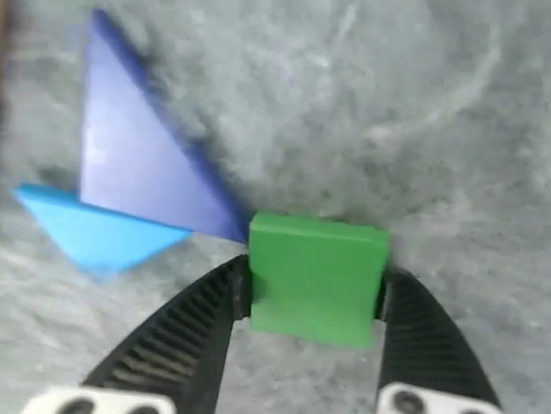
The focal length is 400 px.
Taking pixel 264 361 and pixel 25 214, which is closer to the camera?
pixel 25 214

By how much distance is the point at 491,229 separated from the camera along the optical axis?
115 mm

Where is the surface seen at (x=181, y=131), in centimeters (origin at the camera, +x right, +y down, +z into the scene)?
(-2.5, -2.0, 10.4)

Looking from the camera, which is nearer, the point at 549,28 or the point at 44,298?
the point at 549,28

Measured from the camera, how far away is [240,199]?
114 millimetres

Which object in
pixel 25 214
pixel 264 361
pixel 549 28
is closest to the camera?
pixel 549 28

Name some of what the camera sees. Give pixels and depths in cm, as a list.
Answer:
- light blue triangle (94, 234): 11.0 cm
- purple triangle (142, 168): 10.3 cm
- green square (317, 278): 11.1 cm

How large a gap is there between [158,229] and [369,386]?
9.2 cm

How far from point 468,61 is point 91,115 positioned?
9.2 centimetres

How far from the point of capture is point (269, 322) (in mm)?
121

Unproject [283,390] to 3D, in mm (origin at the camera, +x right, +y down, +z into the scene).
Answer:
(3, 65, 143)

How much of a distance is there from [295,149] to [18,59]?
0.073 meters

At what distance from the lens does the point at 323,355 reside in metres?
0.136

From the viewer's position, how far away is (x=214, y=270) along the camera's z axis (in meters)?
0.110

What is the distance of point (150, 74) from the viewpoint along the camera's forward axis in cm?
9.9

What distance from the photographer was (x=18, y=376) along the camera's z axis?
143mm

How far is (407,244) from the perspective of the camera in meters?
0.118

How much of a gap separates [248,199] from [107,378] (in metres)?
0.056
